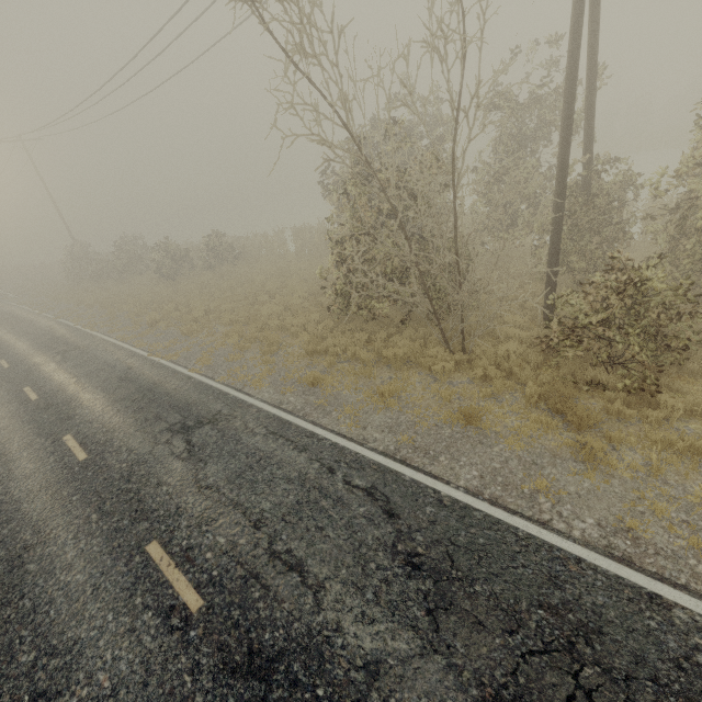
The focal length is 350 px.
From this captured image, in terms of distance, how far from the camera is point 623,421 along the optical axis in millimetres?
6719

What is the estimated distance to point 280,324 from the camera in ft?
45.4

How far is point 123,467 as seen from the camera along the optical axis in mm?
8109

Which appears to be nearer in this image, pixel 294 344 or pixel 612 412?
pixel 612 412

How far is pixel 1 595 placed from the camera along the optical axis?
19.5ft

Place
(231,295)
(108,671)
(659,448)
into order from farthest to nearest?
(231,295)
(659,448)
(108,671)

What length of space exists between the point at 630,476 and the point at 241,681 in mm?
6319

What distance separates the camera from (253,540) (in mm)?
5816

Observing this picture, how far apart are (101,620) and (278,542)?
2701 mm

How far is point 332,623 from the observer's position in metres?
4.54

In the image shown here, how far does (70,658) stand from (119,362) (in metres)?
11.2

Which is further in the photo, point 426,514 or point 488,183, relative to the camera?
point 488,183

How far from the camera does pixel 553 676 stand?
3.73 meters

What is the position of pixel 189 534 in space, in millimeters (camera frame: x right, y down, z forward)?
(-2838, 3222, 6156)

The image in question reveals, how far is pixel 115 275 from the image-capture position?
31906mm

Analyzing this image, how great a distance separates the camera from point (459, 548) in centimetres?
508

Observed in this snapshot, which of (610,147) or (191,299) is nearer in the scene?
(191,299)

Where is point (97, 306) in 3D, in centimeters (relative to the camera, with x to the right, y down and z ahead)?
(-1737, -304, 2402)

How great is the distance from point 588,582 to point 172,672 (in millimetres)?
5367

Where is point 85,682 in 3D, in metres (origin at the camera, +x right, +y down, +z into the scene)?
(-3.44, 4.29, 4.54)

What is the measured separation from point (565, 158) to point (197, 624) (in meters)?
11.7

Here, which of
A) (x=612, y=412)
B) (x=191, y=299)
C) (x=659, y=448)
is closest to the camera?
(x=659, y=448)
